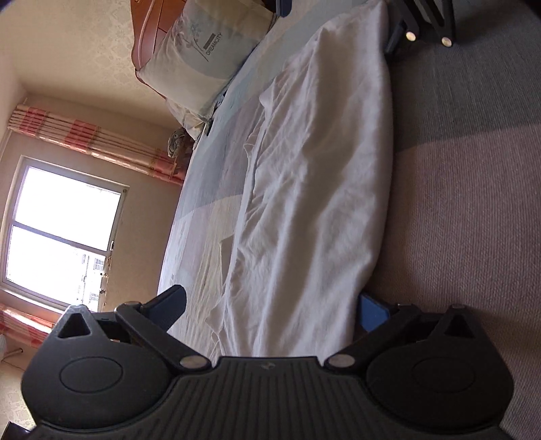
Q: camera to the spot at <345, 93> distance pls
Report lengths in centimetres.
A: approximately 19.3 centimeters
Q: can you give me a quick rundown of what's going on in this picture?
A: a tilted view of a room shows a pale, crumpled piece of cloth lying on a grey-brown covered surface, with black gripper parts at the edges. there's a pillow further back, and a bright window with reddish checked curtains off to the side.
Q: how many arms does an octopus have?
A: eight
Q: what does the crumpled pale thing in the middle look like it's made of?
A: it looks like soft fabric.
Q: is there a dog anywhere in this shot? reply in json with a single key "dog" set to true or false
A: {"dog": false}
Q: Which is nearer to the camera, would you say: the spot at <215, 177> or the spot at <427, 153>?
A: the spot at <427, 153>
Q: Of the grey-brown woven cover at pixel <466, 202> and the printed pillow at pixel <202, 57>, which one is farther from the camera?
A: the printed pillow
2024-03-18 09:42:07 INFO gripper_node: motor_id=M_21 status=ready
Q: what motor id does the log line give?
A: M_21
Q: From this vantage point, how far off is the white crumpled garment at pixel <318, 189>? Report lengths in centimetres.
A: approximately 18.9 centimeters
